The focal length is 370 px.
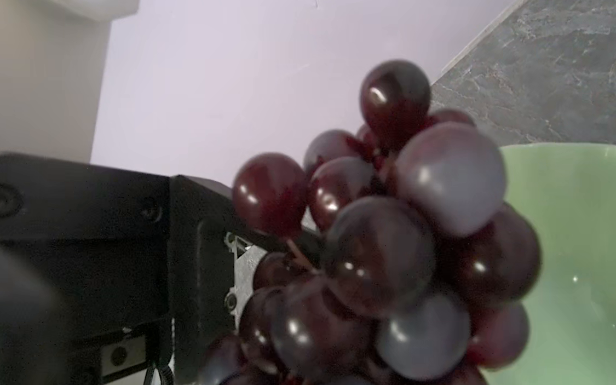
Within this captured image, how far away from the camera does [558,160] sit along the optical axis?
0.20 m

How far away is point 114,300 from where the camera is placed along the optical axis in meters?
0.11

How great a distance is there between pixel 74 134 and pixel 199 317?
6.7 centimetres

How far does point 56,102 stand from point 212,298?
0.07 m

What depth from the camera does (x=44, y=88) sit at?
0.11m

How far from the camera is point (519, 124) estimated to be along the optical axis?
308 millimetres

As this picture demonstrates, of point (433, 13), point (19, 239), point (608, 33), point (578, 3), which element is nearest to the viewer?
point (19, 239)

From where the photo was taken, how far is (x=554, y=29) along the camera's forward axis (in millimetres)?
338

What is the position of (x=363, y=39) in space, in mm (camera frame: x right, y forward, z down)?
(67, 449, -169)

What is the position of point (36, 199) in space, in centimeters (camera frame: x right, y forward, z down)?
(-6.8, 9.4, 0.2)

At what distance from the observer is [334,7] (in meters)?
0.43

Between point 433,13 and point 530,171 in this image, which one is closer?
point 530,171

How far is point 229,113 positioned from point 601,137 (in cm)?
37.7

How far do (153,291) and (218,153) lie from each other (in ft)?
1.28

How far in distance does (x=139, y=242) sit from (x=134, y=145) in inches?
15.60

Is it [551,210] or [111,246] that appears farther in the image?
[551,210]

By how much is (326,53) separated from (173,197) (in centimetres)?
36.6

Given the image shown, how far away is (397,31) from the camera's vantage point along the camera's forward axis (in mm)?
451

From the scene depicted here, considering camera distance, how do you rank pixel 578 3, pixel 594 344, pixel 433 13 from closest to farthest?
pixel 594 344 → pixel 578 3 → pixel 433 13

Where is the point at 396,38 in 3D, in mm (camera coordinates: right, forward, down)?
(108, 455, -172)

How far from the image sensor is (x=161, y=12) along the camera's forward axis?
0.40m

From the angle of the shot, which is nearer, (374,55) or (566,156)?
(566,156)

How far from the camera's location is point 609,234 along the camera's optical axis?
17.8 cm
